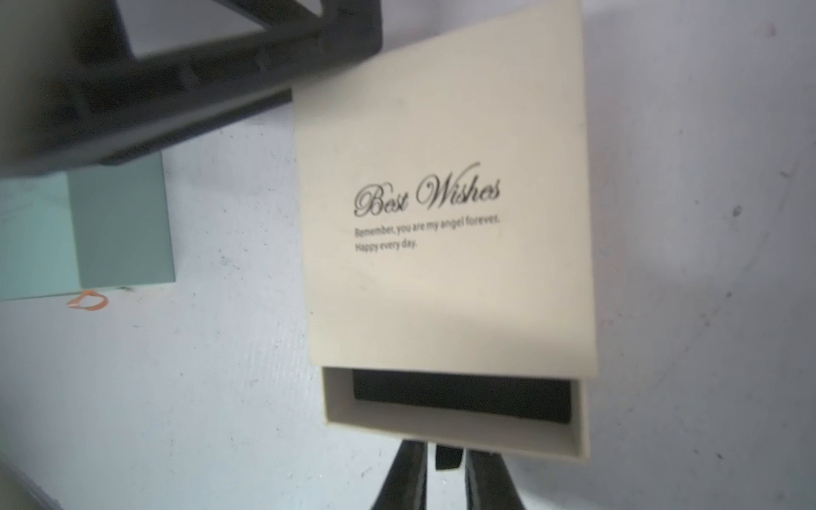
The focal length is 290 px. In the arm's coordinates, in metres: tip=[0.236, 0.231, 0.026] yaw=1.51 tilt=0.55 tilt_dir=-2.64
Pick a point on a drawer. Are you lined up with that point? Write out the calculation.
Drawer: at (441, 430)
Where the gripper would land: (438, 404)
Offset right in the image ≈ 0.008 m
Offset up in the image ≈ 0.006 m (as if seen from straight overhead; perspective puts the point's pixel below the landing spot)
Image right, in the arm's axes = (cos(yaw), sin(yaw)) = (cos(1.51), sin(1.51)) = (0.061, 0.998)
Image up, in the arm's axes = (-sin(yaw), cos(yaw)) = (-0.998, 0.061)
Move = offset right × image right + offset up × image up = 0.008 × (0.061, 0.998) + 0.006 × (-0.998, 0.061) = (-0.006, 0.008) m
New position = tip + move = (0.236, 0.231) + (-0.006, 0.008) = (0.230, 0.239) m
Length of the move = √((-0.006)² + 0.008²) = 0.010 m
Lined up (within 0.02 m)? 0.010 < 0.02, so yes
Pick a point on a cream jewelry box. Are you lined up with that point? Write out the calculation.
Cream jewelry box: at (441, 198)
Where the gripper would land: (438, 404)
Offset right in the image ≈ 0.008 m
Offset up in the image ≈ 0.066 m
Image right, in the arm's axes = (cos(yaw), sin(yaw)) = (cos(1.51), sin(1.51)) = (0.061, 0.998)
Image up, in the arm's axes = (-sin(yaw), cos(yaw)) = (-0.998, 0.061)
Move = offset right × image right + offset up × image up = 0.008 × (0.061, 0.998) + 0.066 × (-0.998, 0.061) = (-0.065, 0.012) m
New position = tip + move = (0.236, 0.231) + (-0.065, 0.012) = (0.171, 0.243) m
Length of the move = √((-0.065)² + 0.012²) = 0.066 m
Lined up (within 0.02 m)? 0.066 ≥ 0.02, so no
